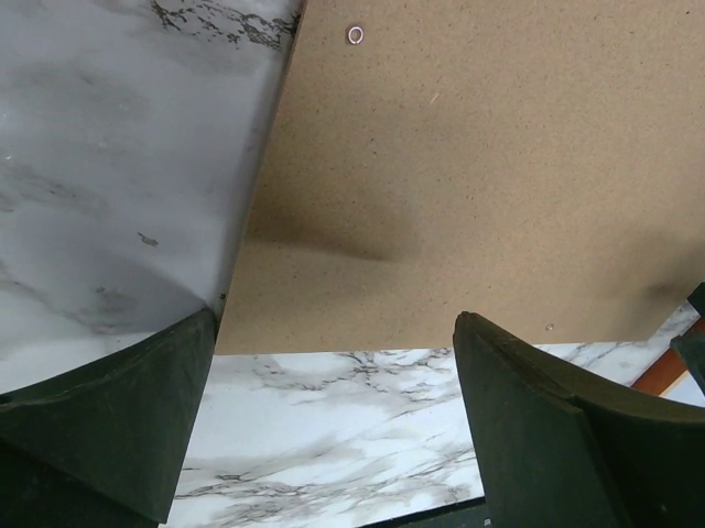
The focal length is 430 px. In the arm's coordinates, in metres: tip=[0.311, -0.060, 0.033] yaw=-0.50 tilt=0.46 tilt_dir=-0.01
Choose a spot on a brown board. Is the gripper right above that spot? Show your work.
Brown board: pixel (492, 158)
Going straight down, the gripper lands at: (321, 296)
Offset right in the picture ≈ 0.065 m
Offset up in the picture ≈ 0.044 m
Picture right, in the arm's axes = (cos(yaw), sin(yaw)) = (cos(-0.50), sin(-0.50)) = (0.878, -0.479)
Picture up, in the arm's axes = (-sin(yaw), cos(yaw)) = (0.479, 0.878)
Move = offset right × picture right + offset up × picture up = 0.065 × (0.878, -0.479) + 0.044 × (0.479, 0.878) = (0.078, 0.007) m
New position = tip + move = (0.311, -0.060) + (0.078, 0.007) = (0.389, -0.053) m
Distance to move = √(0.078² + 0.007²) = 0.078 m
Lined up (within 0.02 m)? 0.078 ≥ 0.02, so no
